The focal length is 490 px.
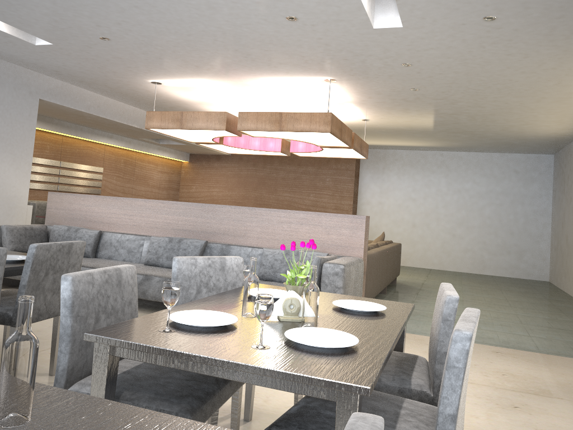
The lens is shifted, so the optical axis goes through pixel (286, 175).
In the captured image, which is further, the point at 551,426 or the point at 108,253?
the point at 108,253

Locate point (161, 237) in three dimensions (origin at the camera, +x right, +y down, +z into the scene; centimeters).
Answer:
(-127, 62, 503)

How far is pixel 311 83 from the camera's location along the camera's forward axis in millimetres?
5779

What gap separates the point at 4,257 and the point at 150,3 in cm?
240

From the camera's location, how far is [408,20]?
3.74 m

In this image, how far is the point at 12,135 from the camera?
5948 mm

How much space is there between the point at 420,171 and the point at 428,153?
1.41ft

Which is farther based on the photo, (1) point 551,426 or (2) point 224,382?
(1) point 551,426

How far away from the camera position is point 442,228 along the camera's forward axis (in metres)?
10.4

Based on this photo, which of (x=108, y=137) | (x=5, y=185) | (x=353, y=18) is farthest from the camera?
(x=108, y=137)

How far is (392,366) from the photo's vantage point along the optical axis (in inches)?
71.7

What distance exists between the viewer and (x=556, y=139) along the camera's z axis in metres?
8.14

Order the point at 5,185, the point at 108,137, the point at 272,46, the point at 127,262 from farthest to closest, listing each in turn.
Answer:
the point at 108,137 → the point at 5,185 → the point at 127,262 → the point at 272,46

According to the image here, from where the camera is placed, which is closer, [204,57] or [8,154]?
[204,57]

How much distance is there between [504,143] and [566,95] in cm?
361

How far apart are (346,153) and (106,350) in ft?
20.5

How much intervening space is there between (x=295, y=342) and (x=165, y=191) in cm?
1041

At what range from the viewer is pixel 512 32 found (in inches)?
151

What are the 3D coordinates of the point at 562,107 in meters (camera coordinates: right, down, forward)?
(3.35, -0.84, 6.01)

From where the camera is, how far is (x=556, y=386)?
322 centimetres

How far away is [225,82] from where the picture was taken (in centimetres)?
606

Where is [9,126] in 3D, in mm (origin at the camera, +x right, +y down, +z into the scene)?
(-3310, -594, 5907)

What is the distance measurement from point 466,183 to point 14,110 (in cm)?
835
